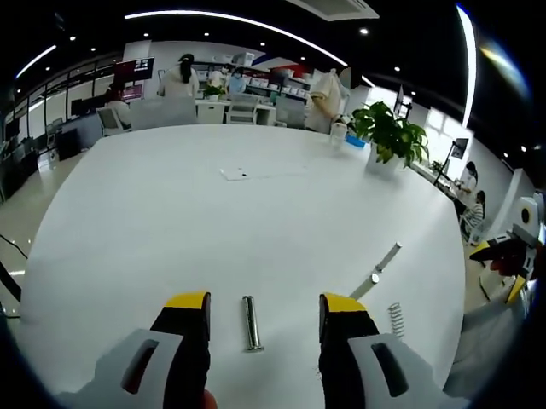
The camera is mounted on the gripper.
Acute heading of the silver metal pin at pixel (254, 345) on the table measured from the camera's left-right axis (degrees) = 79
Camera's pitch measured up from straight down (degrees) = 57
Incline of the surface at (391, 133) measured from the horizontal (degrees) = 89
